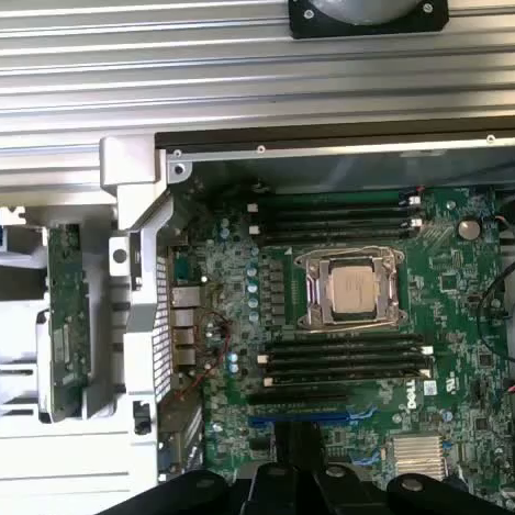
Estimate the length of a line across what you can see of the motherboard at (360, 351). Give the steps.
Real size ≈ 27.1 cm
Endpoints: (193, 357), (485, 348)
Size in pixels = √((485 − 193)² + (357 − 348)²) = 292 px
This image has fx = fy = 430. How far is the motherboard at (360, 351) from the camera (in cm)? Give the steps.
Depth = focal length × real size / size in pixels = 430 × 27.1 / 292 = 39.9 cm
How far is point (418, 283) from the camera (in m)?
0.40
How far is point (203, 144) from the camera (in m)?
0.26
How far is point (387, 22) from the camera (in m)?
0.43
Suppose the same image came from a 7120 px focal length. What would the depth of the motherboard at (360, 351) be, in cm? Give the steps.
Depth = focal length × real size / size in pixels = 7120 × 27.1 / 292 = 660.8 cm
